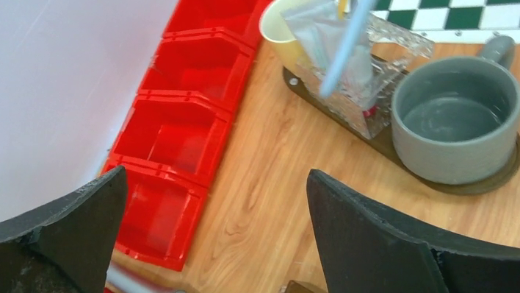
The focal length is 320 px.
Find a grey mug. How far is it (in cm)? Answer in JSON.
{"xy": [457, 96], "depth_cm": 32.1}
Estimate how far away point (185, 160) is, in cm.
54.2
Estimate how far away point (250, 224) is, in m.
0.438
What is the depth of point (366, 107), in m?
0.326
